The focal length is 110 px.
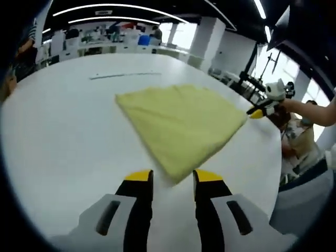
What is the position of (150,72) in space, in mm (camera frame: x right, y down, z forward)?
(-94, -215, 425)

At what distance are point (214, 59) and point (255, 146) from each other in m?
5.02

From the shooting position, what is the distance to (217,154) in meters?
0.18

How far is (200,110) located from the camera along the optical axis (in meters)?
0.27

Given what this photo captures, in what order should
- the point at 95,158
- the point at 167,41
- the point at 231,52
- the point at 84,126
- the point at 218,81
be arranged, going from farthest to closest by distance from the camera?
the point at 167,41
the point at 231,52
the point at 218,81
the point at 84,126
the point at 95,158

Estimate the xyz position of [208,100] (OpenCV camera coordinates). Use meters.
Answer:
(0.109, -0.070, 0.329)

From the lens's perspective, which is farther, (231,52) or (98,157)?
(231,52)

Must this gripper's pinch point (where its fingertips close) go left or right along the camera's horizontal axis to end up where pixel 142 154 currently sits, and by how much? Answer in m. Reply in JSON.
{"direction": "left", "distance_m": 0.040}

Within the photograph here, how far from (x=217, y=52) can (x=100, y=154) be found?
531.0 cm

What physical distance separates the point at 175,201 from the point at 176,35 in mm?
6123

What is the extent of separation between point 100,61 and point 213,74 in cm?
319.2

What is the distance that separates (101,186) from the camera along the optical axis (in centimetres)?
9.5

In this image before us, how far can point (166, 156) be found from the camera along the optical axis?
0.493ft

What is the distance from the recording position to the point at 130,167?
5.01 inches

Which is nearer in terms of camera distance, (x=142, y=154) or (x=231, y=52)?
(x=142, y=154)

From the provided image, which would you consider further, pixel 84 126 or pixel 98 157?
pixel 84 126

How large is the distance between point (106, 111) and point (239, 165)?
0.27 metres

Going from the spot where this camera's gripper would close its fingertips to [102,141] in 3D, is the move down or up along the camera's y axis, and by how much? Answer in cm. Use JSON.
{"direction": "up", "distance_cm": 2.4}

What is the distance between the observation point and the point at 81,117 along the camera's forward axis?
0.514ft

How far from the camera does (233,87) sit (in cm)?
180.9

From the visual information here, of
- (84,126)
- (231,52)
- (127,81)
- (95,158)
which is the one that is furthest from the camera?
(231,52)

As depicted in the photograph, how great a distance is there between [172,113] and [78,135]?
0.607 ft

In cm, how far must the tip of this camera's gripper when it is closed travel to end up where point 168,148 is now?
3.9

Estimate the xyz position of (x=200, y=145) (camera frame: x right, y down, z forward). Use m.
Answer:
(0.046, 0.037, 0.183)

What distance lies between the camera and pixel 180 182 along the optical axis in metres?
0.13

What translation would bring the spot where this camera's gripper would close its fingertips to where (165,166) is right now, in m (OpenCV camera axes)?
(-0.007, 0.005, 0.015)

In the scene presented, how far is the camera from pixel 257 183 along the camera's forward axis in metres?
0.14
